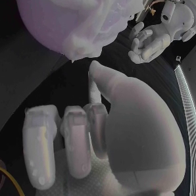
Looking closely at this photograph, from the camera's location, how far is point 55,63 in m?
0.269

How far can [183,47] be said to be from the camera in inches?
58.53

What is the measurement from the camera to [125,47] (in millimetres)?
1180

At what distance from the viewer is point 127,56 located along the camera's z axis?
1085mm

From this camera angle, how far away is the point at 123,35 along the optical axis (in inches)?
54.31

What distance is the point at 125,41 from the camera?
130.1 cm

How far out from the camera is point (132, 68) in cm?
99.3
